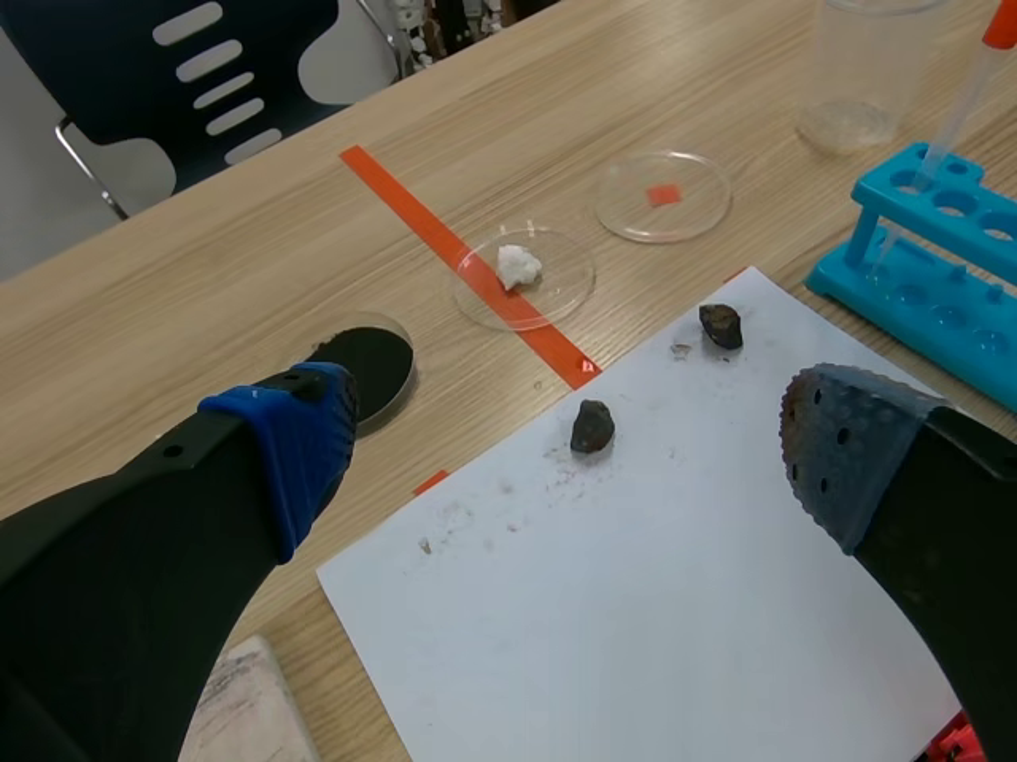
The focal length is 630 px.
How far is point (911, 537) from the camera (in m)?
0.088
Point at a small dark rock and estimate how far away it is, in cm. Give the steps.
Location: (595, 427)
Endpoints: (587, 453), (600, 402)
Size in the image = √((600 - 587)² + (453 - 402)²) = 53 px
Real size ≈ 2.7 cm
Depth = focal length × real size / size in the image = 630 × 2.7 / 53 = 32.1 cm
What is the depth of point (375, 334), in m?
0.387
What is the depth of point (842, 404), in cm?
9.8
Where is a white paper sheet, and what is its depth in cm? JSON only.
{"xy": [638, 604], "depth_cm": 27.2}
